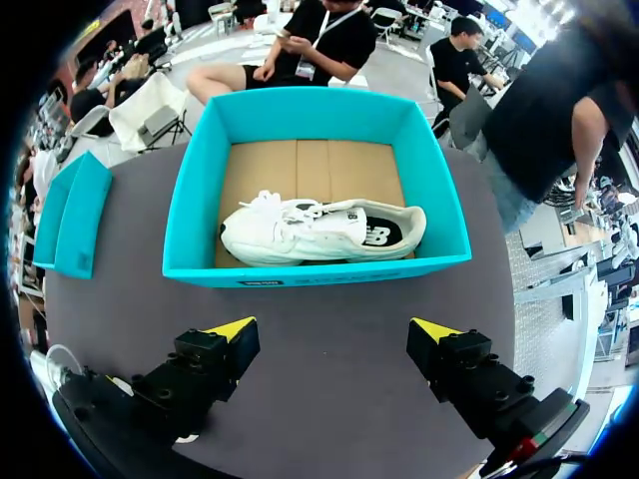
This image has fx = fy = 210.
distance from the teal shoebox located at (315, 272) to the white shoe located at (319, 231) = 0.063 m
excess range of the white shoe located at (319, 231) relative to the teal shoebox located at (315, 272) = 0.046 m
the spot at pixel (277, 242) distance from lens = 0.258 m
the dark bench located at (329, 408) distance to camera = 0.277 m
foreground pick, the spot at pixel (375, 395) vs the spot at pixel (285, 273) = the spot at pixel (285, 273)
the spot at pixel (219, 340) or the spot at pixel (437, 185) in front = the spot at pixel (219, 340)
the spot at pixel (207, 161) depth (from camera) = 0.269 m
